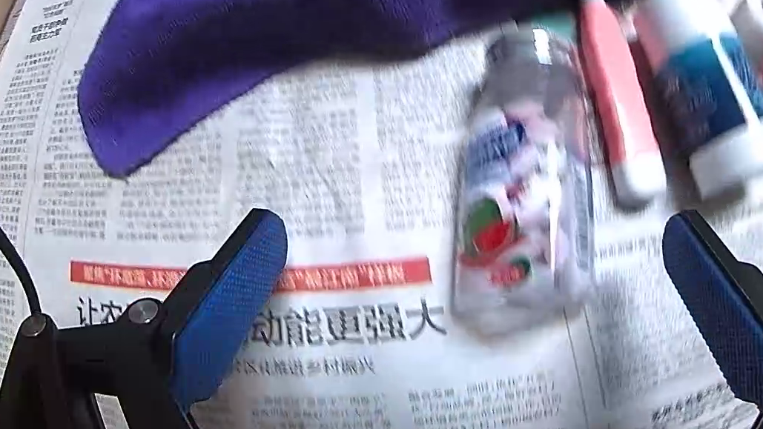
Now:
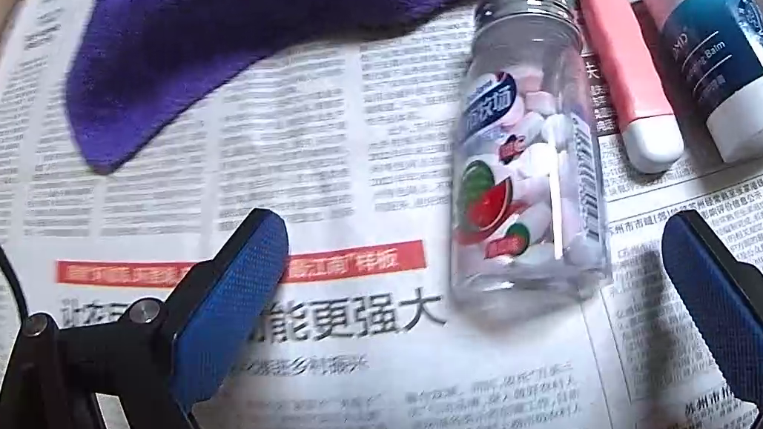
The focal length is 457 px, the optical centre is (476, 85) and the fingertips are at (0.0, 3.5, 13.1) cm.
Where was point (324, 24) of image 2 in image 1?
[338, 47]
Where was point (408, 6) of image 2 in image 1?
[420, 34]
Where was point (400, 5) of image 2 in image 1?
[413, 34]
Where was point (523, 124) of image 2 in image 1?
[524, 157]
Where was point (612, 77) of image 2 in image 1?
[606, 113]
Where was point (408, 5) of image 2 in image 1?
[420, 34]
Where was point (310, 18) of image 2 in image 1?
[326, 42]
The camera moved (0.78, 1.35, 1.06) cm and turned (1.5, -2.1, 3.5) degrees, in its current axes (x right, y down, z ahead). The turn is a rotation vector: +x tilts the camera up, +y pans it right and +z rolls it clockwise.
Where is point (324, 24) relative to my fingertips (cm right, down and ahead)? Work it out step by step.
Same point in image 1: (338, 47)
Lens distortion: small
Corrected for the turn = (338, 47) rotated by (-1.5, 2.1, -3.5) degrees = (355, 67)
Disparity in y = 67 - 24 = 43 px
Pixels from centre = 67 - 85 = -18 px
Depth = (focal length * move down - pixels from centre * move ahead) / disparity = (457 * 1.35 - (-18) * 1.06) / 43 = (616.95 - (-19.08)) / 43 = 636.03 / 43 = 14.8 cm
Right of the camera: about -5.2 cm
Down from the camera: about -2.1 cm
Offset = (right, down, depth) - fingertips = (-5.2, -2.1, 14.8) - (0.0, 3.5, 13.1) = (-5.2, -5.6, 1.7) cm
Is that point where the fingertips would close? no
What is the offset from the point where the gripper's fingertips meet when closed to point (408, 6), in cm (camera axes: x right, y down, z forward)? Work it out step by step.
Same point in image 1: (420, 34)
Lens distortion: small
Corrected for the turn = (420, 34) rotated by (-1.5, 2.1, -3.5) degrees = (434, 49)
Disparity in y = 49 - 6 = 43 px
Pixels from centre = 49 - 85 = -36 px
Depth = (focal length * move down - pixels from centre * move ahead) / disparity = (457 * 1.35 - (-36) * 1.06) / 43 = (616.95 - (-38.16)) / 43 = 655.11 / 43 = 15.2 cm
Right of the camera = (x - centre x) * depth / focal length = (408 - 476) * 15.2 / 457 = -2.3 cm
Down from the camera = (y - centre y) * depth / focal length = (6 - 85) * 15.2 / 457 = -2.6 cm
Offset = (right, down, depth) - fingertips = (-2.3, -2.6, 15.2) - (0.0, 3.5, 13.1) = (-2.3, -6.1, 2.1) cm
Is that point where the fingertips would close? no
